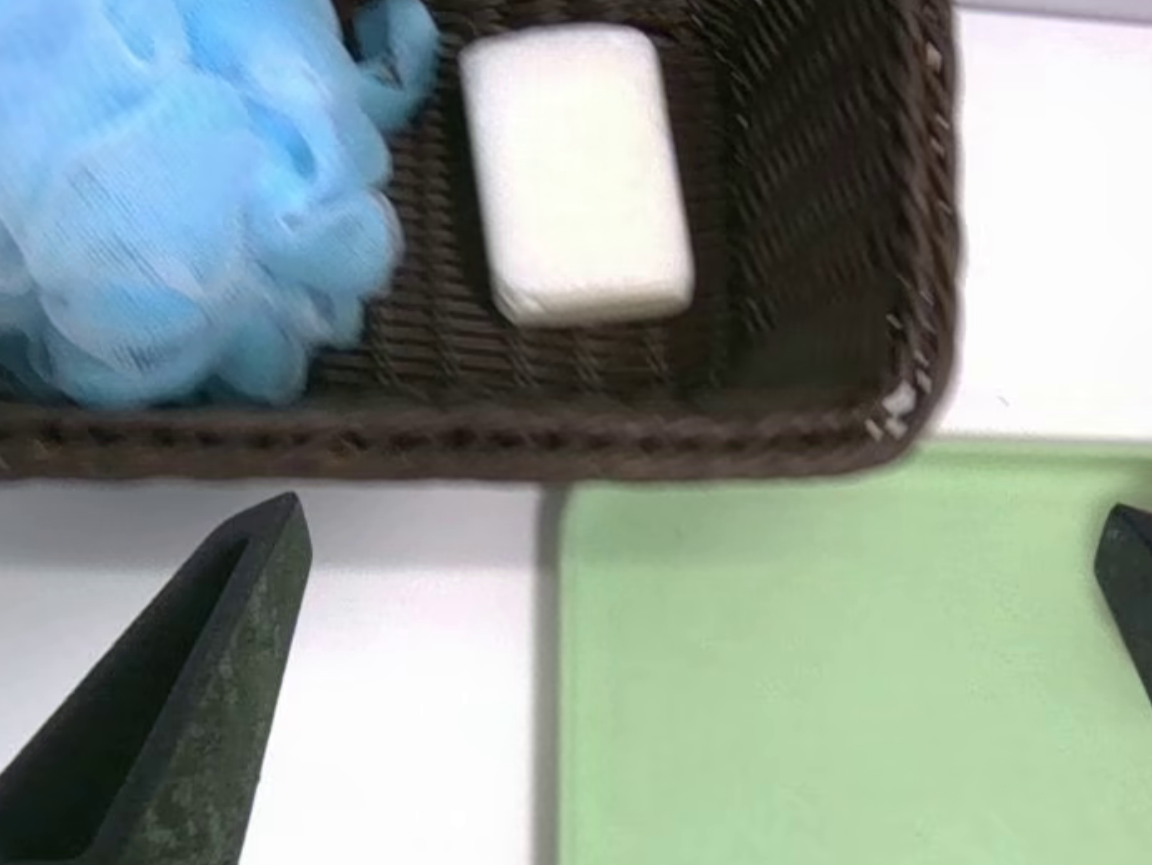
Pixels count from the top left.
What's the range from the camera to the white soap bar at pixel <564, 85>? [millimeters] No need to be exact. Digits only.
318

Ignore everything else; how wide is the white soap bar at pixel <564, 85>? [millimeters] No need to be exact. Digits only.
60

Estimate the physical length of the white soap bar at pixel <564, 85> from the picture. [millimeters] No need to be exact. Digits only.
90

